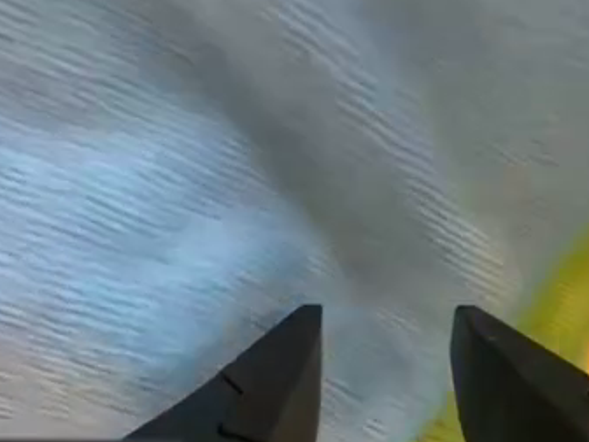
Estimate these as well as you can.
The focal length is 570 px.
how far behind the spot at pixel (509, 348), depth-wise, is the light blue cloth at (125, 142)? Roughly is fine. 21 millimetres
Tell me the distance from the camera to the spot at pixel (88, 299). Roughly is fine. 109 millimetres
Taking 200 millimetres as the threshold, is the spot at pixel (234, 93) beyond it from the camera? no
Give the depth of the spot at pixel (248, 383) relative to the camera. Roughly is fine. 71 millimetres
